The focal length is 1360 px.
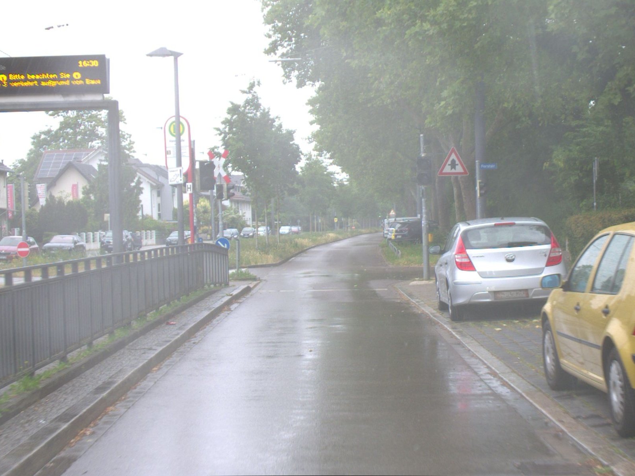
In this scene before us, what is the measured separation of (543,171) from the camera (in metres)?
59.5

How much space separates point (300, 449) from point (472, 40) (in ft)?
60.1

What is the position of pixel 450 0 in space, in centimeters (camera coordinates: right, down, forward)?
(249, -443, 2547)

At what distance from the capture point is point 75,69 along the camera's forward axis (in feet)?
54.4

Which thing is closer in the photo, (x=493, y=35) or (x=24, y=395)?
(x=24, y=395)

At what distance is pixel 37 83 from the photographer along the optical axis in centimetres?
1667

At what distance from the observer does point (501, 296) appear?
63.2ft

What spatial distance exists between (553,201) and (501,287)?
42804 millimetres

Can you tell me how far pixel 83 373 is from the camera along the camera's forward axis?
1257 cm

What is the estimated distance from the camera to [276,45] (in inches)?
1936

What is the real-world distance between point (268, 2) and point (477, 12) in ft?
108

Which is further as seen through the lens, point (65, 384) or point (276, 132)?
point (276, 132)

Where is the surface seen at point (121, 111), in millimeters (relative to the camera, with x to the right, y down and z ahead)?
(-2404, -1540, 16666)

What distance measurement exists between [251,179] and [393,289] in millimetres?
18817

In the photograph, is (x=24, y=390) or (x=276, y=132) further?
(x=276, y=132)

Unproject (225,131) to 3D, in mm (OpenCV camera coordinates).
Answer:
(-3358, -3861, 49475)

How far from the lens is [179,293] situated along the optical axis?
68.7 ft

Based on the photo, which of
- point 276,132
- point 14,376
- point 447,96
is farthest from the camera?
point 276,132

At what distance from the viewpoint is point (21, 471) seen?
25.9 ft

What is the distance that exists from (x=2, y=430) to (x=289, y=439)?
2009 millimetres

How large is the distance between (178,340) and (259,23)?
3366 centimetres

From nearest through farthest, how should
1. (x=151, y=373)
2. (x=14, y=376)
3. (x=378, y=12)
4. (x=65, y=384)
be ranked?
(x=14, y=376) < (x=65, y=384) < (x=151, y=373) < (x=378, y=12)

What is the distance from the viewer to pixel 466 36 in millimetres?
27661
